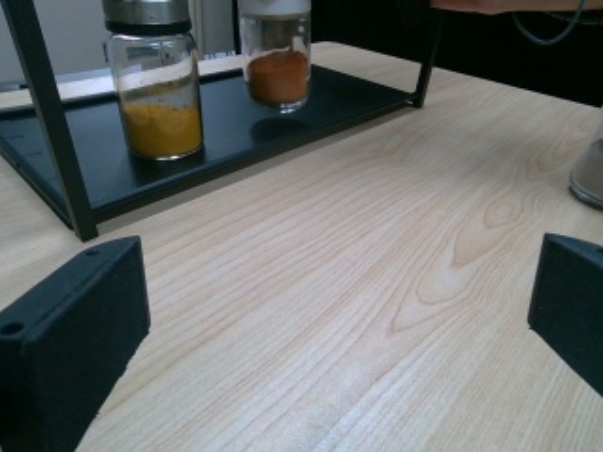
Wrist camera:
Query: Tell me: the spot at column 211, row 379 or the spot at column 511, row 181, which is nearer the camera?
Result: The spot at column 211, row 379
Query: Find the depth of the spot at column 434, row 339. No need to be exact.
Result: 20 centimetres
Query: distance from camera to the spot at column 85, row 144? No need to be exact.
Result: 34 centimetres
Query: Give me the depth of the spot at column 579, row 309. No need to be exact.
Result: 8 centimetres
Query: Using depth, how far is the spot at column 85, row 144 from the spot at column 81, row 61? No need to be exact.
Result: 132 centimetres
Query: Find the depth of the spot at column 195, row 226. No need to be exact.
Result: 27 centimetres
